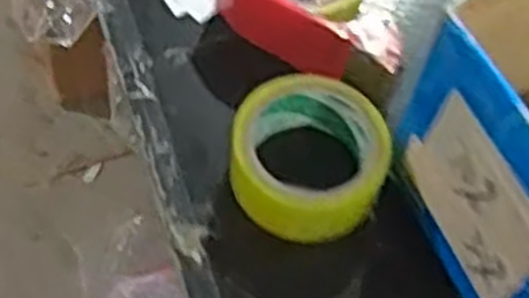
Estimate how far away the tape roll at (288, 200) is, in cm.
57.6
